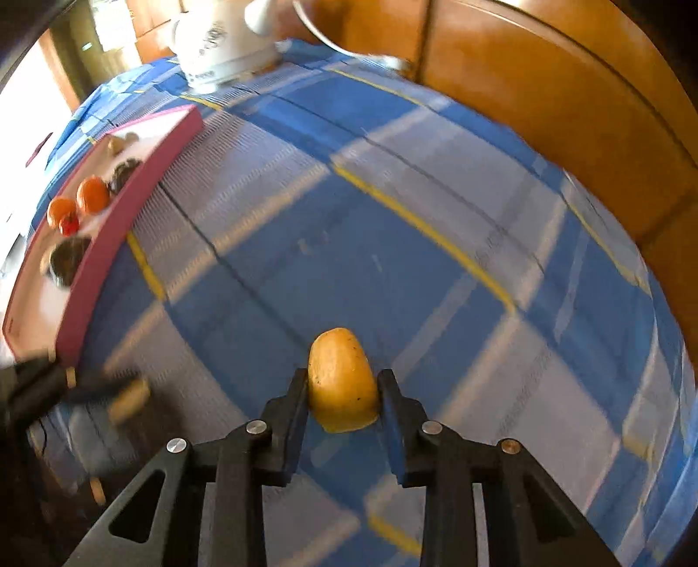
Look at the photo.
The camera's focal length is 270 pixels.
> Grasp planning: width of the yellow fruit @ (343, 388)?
Roughly 0.026 m.
